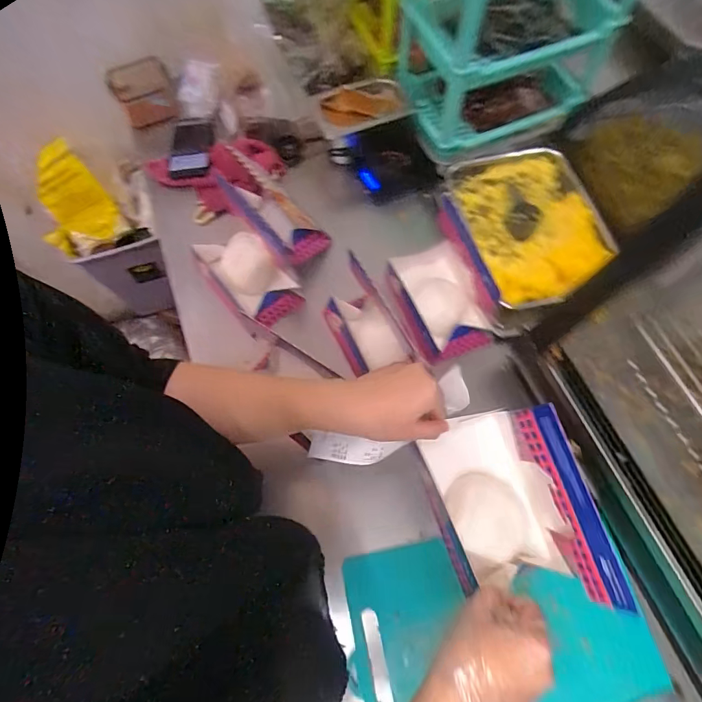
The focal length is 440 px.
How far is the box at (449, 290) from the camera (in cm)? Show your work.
Endpoints: (444, 197), (430, 363)
Actual size ≈ 25.8 cm
Apparent size = √((444 - 430)² + (363 - 197)²) = 167 px
Distance from the camera = focal length · actual size / apparent size = 440 · 25.8 / 167 = 68.0 cm
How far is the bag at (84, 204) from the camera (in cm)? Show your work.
Endpoints: (39, 150), (112, 240)
Actual size ≈ 25.4 cm
Apparent size = √((112 - 39)² + (240 - 150)²) = 116 px
Distance from the camera = focal length · actual size / apparent size = 440 · 25.4 / 116 = 96.3 cm
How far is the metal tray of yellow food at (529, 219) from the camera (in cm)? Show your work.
Endpoints: (481, 158), (563, 300)
Actual size ≈ 28.4 cm
Apparent size = √((563 - 481)² + (300 - 158)²) = 164 px
Distance from the camera = focal length · actual size / apparent size = 440 · 28.4 / 164 = 76.2 cm
